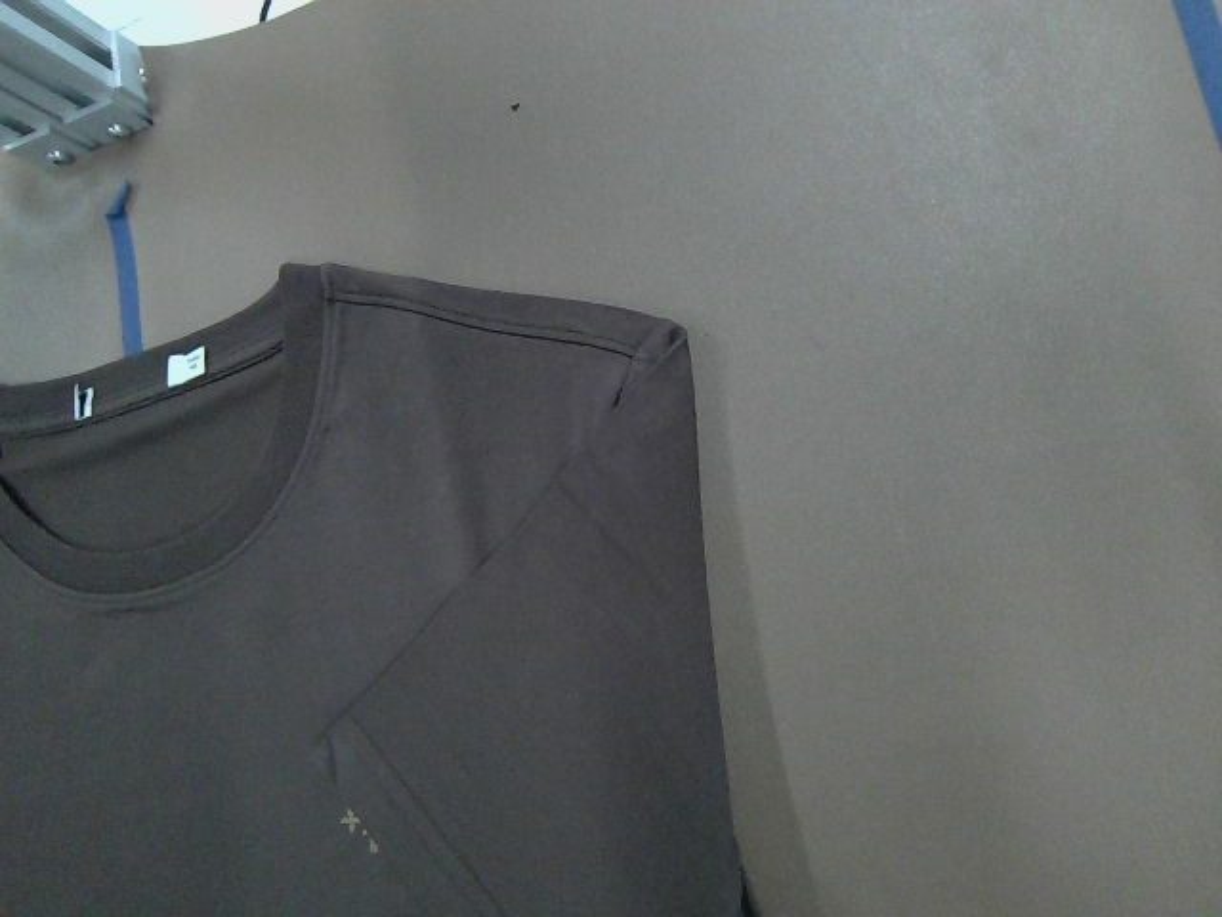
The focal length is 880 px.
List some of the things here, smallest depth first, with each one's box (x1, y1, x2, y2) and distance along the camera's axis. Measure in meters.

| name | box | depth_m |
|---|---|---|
| dark gray t-shirt | [0, 266, 743, 917] | 0.327 |
| blue tape strip | [105, 181, 143, 355] | 0.382 |

